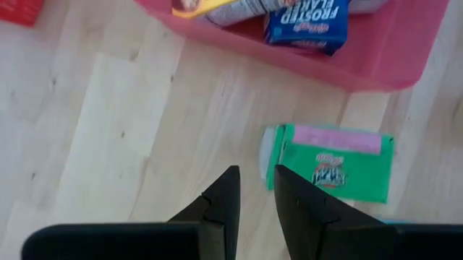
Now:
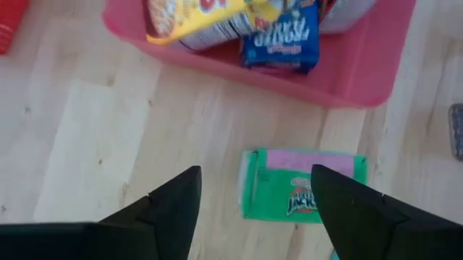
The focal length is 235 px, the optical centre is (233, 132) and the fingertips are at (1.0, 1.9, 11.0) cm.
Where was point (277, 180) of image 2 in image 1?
[302, 155]
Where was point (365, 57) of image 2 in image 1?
[394, 39]
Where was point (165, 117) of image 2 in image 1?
[186, 93]
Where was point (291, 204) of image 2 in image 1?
[315, 179]
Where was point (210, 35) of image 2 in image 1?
[237, 9]
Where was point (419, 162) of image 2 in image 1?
[441, 149]
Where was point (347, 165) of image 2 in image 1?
[374, 144]
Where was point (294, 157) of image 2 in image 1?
[320, 134]
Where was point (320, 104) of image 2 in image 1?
[343, 85]
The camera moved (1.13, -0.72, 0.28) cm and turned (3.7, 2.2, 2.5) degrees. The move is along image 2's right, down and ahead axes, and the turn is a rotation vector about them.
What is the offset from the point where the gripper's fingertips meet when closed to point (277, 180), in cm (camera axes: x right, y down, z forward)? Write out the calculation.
Match in image 1: (302, 155)
Lens distortion: small
With the camera's turn undone = (302, 155) rotated by (-3.7, -2.2, -2.5) degrees = (294, 167)
Disparity in x = 294 - 277 = 17 px
Pixels from centre = 294 - 233 = 61 px
Depth = (focal length * move right - pixels from centre * move ahead) / disparity = (235 * 1.13 - 61 * 0.28) / 17 = (265.55 - 17.08) / 17 = 248.47 / 17 = 14.6 cm
Right of the camera = (x - centre x) * depth / focal length = (277 - 233) * 14.6 / 235 = 2.7 cm
Down from the camera = (y - centre y) * depth / focal length = (180 - 132) * 14.6 / 235 = 3.0 cm
From the fingertips = (right, down, depth) - fingertips = (2.7, 3.0, 14.6) - (1.0, 1.9, 11.0) = (1.7, 1.1, 3.6) cm
Would closing now pinch that exact spot? no
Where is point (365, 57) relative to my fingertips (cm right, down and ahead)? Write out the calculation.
Match in image 1: (394, 39)
Lens distortion: small
With the camera's turn undone = (394, 39) rotated by (-3.7, -2.2, -2.5) degrees = (374, 52)
Disparity in x = 374 - 365 = 9 px, too small to triangulate
Depth ~ 25.0 cm
Right of the camera ~ 14.2 cm
Down from the camera ~ -8.1 cm
From the fingertips = (right, down, depth) - fingertips = (14.2, -8.1, 25.0) - (1.0, 1.9, 11.0) = (13.2, -10.0, 14.0) cm
Would closing now pinch that exact spot? no
